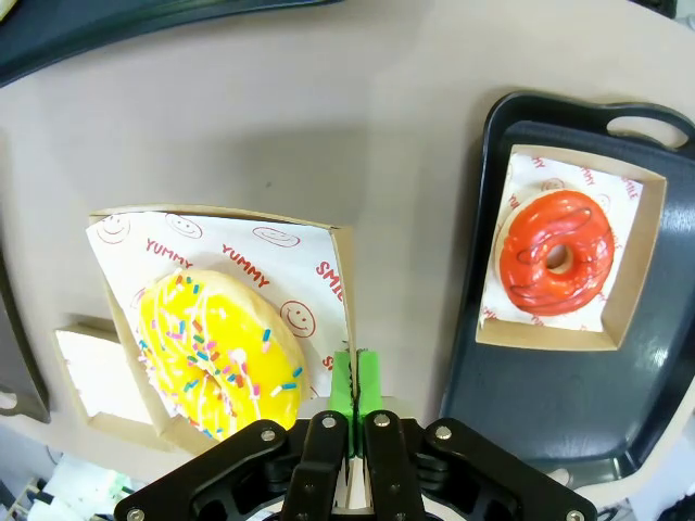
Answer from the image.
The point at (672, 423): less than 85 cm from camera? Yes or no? yes
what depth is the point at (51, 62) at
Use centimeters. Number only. 24.4
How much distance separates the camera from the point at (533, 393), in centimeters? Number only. 33.3
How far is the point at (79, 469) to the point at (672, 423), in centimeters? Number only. 100.9
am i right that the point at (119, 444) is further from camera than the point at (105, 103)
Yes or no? yes
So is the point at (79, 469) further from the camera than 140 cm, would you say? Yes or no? no
